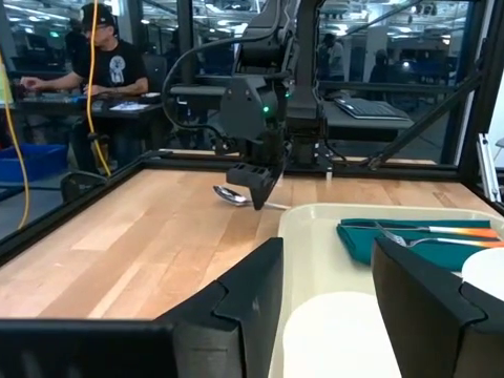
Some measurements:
Prompt: Which side would I find the cloth at pixel (449,255) on relative to my fingers, left or right?
Response: right

Prompt: I'd like to know the vertical offset, gripper frame, from my fingers' line to the cloth at pixel (449,255). A rough figure will do.
Response: down: 18 centimeters

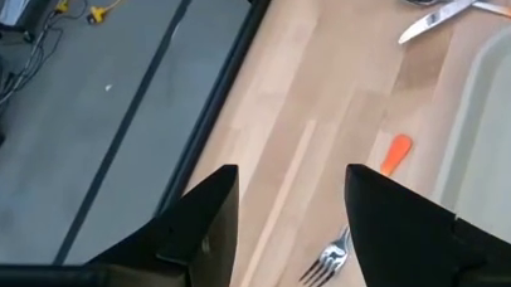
Prompt: Which side would I find the fork at pixel (332,258) on relative to my fingers, left or right?
Response: right

Prompt: I'd like to know the vertical offset, gripper frame, from my fingers' line to the fork at pixel (332,258). A rough figure will do.
Response: down: 25 centimeters

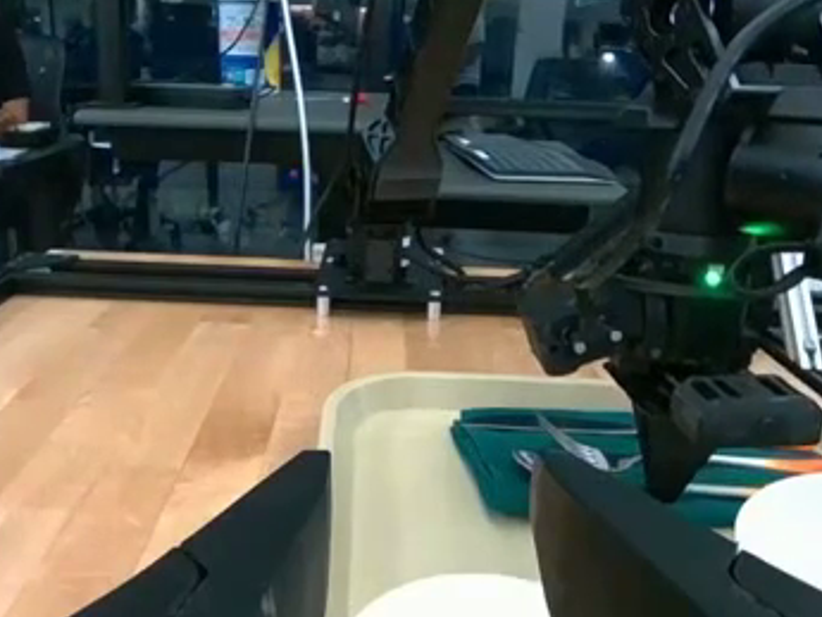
Prompt: Which side would I find the cloth at pixel (492,432) on relative to my fingers, left or right?
Response: right

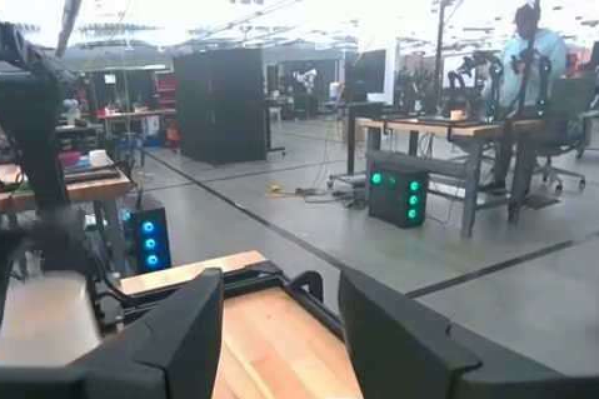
Prompt: Which side would I find the cup at pixel (46,333) on relative to my fingers, left or right?
Response: left

